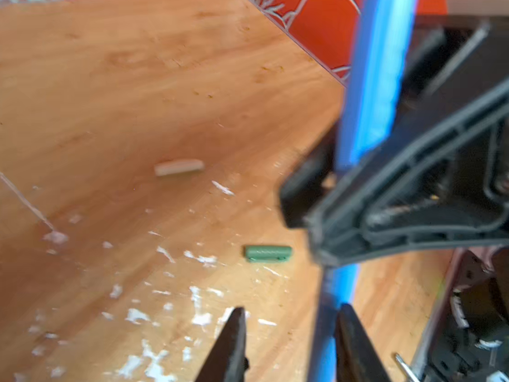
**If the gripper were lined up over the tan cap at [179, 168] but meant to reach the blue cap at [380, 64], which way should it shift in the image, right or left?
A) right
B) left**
A

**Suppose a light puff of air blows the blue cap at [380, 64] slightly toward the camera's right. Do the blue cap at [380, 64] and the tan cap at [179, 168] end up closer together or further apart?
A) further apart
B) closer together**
A

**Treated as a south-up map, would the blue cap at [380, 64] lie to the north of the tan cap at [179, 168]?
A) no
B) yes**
A

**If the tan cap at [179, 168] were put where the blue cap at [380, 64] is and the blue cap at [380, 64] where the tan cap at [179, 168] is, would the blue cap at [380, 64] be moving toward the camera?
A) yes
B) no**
B

